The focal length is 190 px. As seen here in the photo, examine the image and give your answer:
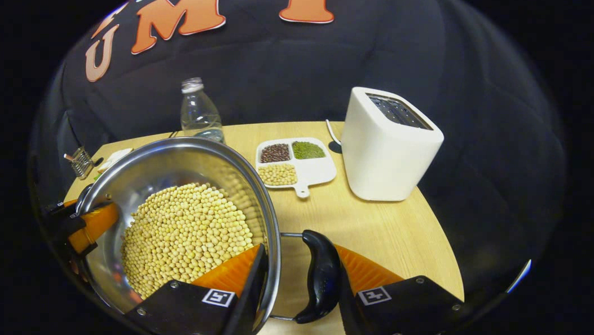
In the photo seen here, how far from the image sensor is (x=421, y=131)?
19.5 centimetres

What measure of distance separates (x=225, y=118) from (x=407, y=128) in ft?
1.746

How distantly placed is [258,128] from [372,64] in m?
0.421

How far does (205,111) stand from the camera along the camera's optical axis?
0.206 m

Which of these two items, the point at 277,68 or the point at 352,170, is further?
the point at 277,68

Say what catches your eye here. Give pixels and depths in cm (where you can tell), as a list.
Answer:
- clear bottle (199,110)
- pot (168,164)
- wooden table (383,231): 23.7 cm
- white toaster (389,147): 20.8 cm

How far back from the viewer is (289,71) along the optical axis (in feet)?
1.493

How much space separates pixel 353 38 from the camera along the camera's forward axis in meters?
0.372

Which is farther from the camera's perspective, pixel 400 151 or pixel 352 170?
pixel 352 170

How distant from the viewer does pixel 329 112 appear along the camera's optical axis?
56.3cm

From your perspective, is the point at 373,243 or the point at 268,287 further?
the point at 373,243

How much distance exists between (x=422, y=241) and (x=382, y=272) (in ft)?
0.691

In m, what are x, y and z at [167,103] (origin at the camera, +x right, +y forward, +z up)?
(-0.435, 0.456, 0.246)

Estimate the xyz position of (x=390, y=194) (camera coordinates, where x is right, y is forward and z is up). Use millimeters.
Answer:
(151, 261, -50)

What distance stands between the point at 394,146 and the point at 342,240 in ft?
0.528

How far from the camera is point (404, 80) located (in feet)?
1.527

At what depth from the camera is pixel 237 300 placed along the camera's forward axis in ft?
0.195

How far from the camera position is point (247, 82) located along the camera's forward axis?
469mm
